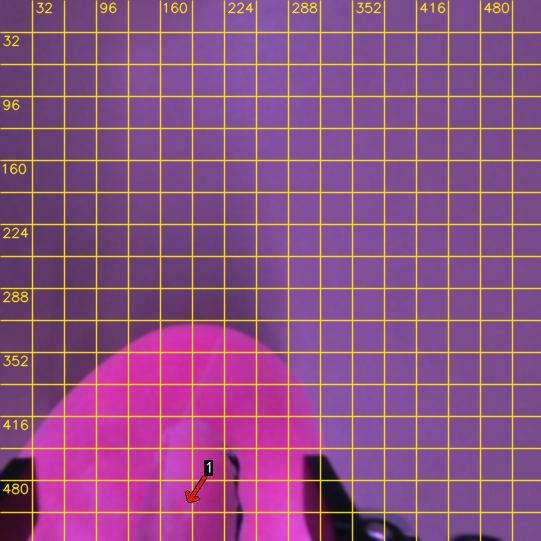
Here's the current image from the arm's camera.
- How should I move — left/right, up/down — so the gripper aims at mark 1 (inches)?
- right 0.3 inches; down 0.7 inches
